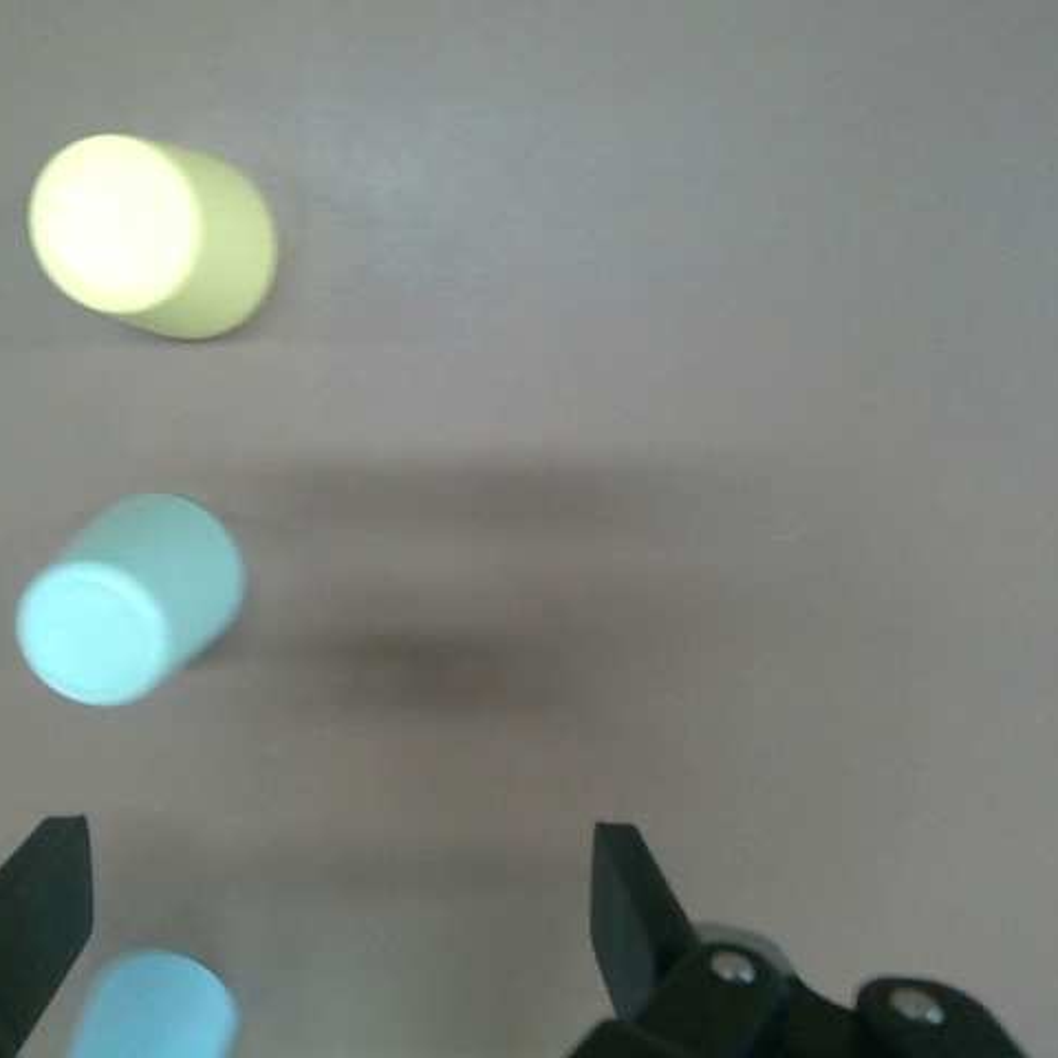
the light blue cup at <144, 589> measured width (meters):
0.064
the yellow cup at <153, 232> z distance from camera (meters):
0.277
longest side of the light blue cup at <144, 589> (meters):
0.101
